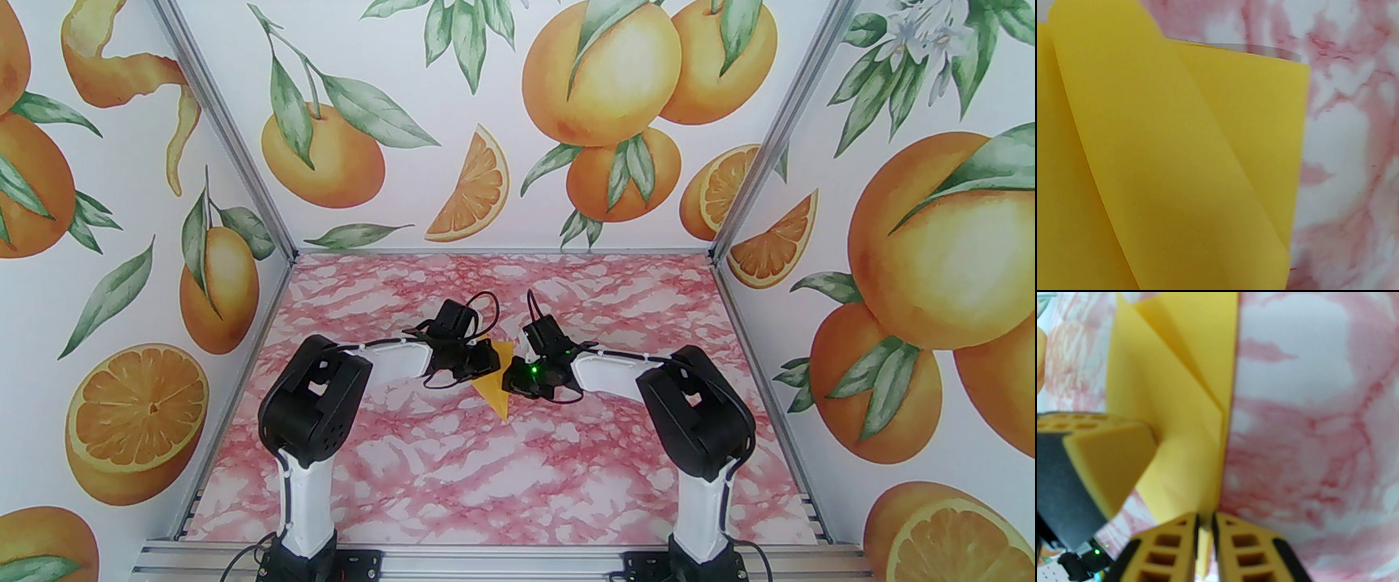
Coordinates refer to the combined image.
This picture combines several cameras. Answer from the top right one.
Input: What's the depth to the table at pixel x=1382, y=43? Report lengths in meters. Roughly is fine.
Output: 0.14 m
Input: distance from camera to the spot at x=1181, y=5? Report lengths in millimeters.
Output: 85 mm
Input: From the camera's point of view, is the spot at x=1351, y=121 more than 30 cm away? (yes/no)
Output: no
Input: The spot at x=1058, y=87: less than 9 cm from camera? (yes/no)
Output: yes
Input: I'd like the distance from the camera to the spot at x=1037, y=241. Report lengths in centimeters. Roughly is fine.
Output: 7 cm
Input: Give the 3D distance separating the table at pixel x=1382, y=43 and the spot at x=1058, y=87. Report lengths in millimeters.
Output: 126 mm
